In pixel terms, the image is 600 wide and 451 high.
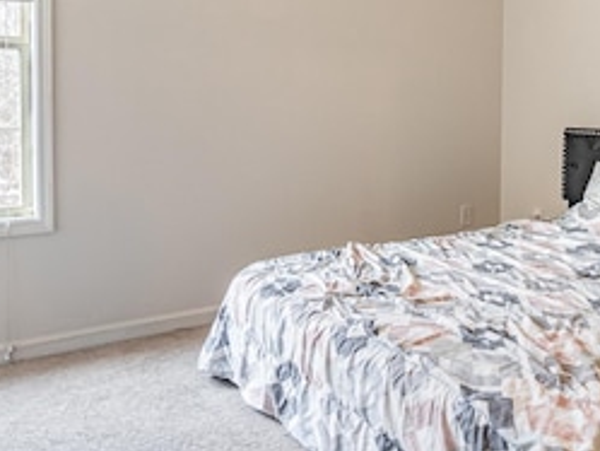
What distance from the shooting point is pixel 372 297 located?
2.50m

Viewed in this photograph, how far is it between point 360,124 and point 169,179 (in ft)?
3.77

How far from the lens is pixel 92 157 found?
3533mm

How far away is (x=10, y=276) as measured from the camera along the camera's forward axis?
11.5ft

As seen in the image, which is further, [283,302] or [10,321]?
[10,321]

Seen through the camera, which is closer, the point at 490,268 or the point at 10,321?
the point at 490,268

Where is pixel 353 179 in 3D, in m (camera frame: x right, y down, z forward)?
(0.33, -0.28, 4.19)

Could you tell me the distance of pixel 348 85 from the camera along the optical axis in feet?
13.3

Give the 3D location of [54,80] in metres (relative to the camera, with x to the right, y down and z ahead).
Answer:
(-1.09, -0.68, 3.39)

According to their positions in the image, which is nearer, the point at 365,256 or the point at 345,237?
the point at 365,256

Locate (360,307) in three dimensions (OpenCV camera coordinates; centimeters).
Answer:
(22, 27, 242)

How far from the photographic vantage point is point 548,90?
427 centimetres

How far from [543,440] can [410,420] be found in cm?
41

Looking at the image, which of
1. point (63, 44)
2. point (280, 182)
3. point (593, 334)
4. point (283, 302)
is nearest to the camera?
point (593, 334)

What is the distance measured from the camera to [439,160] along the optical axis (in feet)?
14.6

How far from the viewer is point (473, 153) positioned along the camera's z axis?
15.0ft

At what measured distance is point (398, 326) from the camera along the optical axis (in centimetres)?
220

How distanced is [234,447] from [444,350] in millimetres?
957

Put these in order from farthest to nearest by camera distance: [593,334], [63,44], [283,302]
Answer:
[63,44] > [283,302] > [593,334]

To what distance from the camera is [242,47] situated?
12.3 feet

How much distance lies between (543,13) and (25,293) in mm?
3306

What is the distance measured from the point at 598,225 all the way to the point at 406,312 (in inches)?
61.5

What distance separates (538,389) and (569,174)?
266 cm
